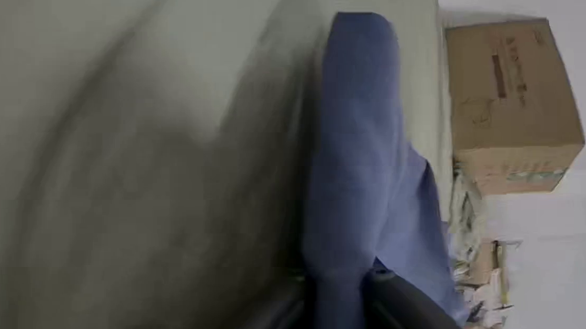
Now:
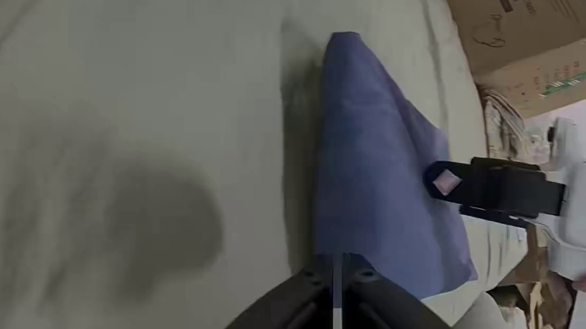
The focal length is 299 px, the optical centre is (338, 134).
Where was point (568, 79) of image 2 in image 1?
[534, 173]
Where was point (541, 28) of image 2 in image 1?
[526, 122]
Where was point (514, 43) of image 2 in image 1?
[497, 129]
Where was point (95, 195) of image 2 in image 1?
moved
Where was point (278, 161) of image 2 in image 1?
hidden
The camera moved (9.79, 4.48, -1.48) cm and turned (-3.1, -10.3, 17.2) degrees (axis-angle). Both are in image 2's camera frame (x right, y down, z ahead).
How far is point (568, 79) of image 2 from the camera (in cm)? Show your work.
Same point in image 1: (534, 173)
Lens distortion: too large to triangulate
Depth by eye ≈ 88.9 cm
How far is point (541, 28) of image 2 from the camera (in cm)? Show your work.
Same point in image 1: (526, 122)
Lens distortion: too large to triangulate
Depth by eye ≈ 78.6 cm
